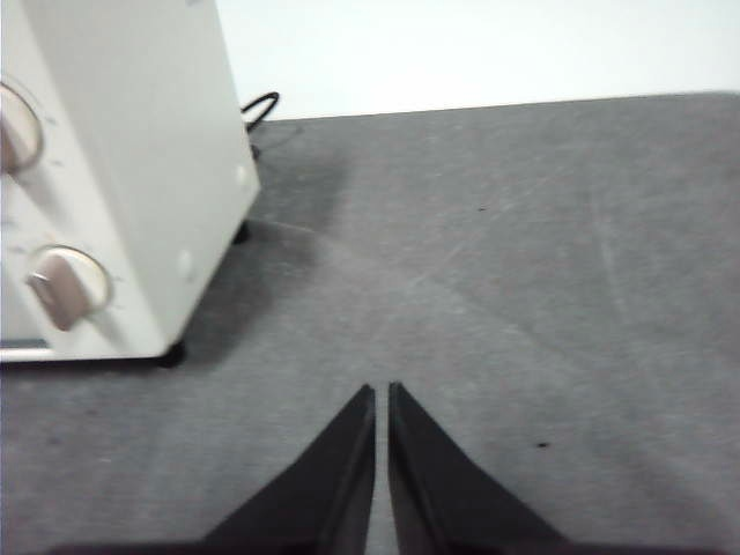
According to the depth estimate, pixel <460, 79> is 64.0cm from the camera.
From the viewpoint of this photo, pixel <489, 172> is 49.7cm away.
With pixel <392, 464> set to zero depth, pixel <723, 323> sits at 19.3cm.
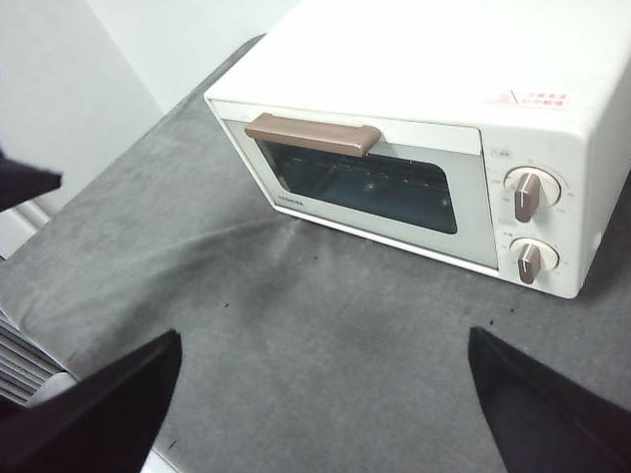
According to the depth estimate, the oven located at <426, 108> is 31.7cm from the camera.
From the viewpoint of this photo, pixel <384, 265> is 49.7cm away.
